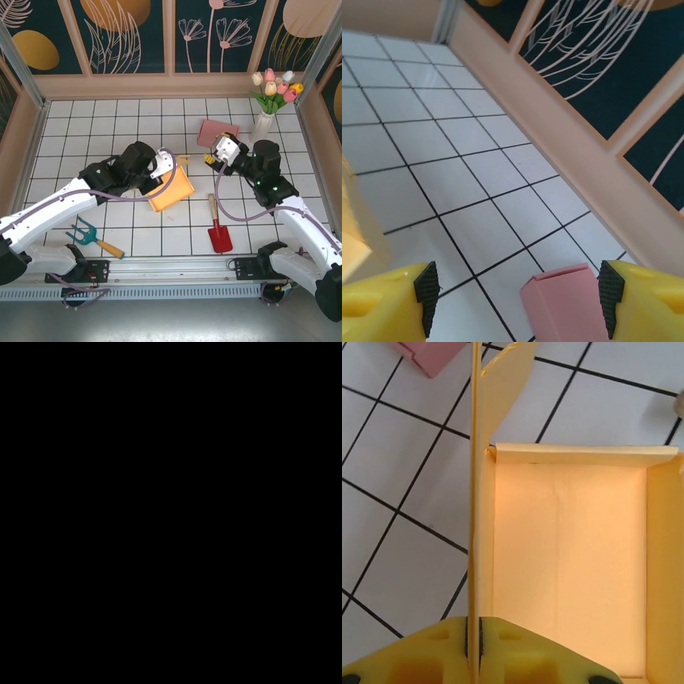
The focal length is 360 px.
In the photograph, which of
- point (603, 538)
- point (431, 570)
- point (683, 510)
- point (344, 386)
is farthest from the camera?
point (344, 386)

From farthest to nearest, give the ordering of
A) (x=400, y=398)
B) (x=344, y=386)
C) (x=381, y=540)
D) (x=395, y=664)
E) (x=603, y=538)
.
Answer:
1. (x=344, y=386)
2. (x=400, y=398)
3. (x=381, y=540)
4. (x=603, y=538)
5. (x=395, y=664)

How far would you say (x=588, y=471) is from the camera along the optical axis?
0.223 metres

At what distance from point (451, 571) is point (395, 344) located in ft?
0.790

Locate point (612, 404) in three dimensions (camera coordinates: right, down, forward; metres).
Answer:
(0.087, -0.096, 0.322)

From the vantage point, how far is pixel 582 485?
223 millimetres

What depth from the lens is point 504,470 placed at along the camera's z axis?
0.219 metres

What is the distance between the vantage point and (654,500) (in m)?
0.223

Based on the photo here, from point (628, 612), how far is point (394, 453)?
27.6 centimetres

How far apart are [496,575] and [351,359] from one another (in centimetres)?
36.6

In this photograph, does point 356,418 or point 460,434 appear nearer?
point 460,434

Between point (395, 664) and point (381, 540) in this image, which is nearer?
point (395, 664)

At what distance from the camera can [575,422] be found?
0.328 m

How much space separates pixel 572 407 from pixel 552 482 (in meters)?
0.138

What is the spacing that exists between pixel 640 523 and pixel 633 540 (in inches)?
0.46

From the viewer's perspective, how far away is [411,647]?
0.072m

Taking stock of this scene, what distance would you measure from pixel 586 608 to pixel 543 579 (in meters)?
0.032

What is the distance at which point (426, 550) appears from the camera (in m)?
0.337

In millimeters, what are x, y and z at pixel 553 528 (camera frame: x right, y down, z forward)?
(24, 9, 222)

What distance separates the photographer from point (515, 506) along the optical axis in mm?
220

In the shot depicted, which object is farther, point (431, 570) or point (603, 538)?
point (431, 570)

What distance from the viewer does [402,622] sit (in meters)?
0.327

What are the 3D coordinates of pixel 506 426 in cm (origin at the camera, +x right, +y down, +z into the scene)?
(-0.7, -8.4, 34.5)
